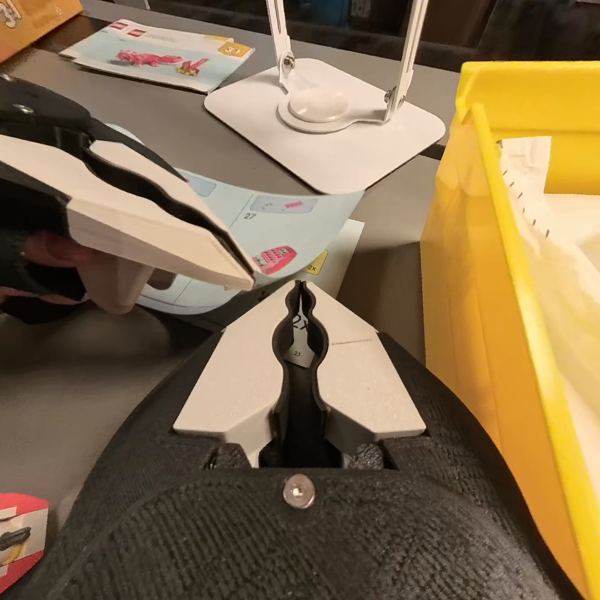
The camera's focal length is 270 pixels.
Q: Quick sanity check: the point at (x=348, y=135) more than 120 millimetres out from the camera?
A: yes
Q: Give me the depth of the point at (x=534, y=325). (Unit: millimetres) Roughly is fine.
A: 63
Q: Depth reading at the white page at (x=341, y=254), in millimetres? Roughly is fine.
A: 199
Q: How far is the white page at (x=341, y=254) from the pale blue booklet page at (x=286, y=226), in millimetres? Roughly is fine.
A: 50
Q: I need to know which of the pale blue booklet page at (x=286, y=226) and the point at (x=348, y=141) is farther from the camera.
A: point at (x=348, y=141)
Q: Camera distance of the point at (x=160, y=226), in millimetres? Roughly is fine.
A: 97
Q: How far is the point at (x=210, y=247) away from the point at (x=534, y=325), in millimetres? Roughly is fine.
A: 104
